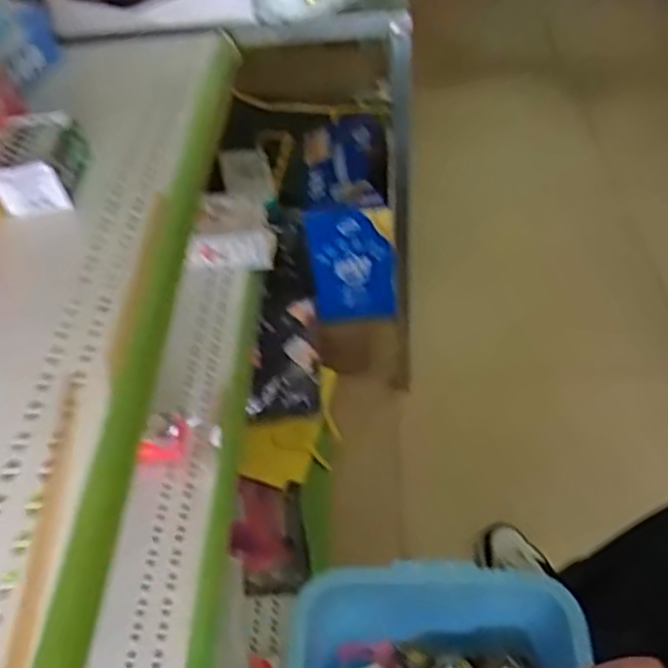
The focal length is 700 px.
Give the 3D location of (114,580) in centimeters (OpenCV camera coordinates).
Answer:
(-21.4, 24.0, 67.8)

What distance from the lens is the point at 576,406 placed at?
167.3 centimetres

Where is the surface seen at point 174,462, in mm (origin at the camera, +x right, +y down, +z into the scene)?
(-172, 139, 756)

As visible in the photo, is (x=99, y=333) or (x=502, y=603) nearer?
(x=99, y=333)

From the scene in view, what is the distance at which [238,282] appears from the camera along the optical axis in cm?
94.4

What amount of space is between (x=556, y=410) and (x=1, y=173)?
4.737 ft

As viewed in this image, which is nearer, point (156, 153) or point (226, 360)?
point (156, 153)

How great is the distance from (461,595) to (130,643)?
42.1cm

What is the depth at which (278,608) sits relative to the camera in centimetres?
95.5

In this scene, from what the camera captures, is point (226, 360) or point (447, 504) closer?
point (226, 360)

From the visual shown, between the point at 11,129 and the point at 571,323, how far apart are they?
57.15 inches

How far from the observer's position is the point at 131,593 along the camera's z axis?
0.67m

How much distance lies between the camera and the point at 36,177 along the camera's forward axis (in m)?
0.60

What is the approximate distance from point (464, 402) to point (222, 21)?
138.7cm

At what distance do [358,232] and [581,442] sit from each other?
875 millimetres

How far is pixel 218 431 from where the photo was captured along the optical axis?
77.4 cm

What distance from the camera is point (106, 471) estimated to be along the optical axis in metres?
0.45

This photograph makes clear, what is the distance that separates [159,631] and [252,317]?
1.405ft

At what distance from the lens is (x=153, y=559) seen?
693mm

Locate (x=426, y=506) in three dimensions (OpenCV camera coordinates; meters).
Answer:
(0.241, 0.450, 1.833)

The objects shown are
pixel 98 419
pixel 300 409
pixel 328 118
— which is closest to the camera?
pixel 98 419

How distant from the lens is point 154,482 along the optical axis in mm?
741

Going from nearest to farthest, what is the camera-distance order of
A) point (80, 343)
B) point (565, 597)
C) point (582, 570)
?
point (80, 343), point (565, 597), point (582, 570)
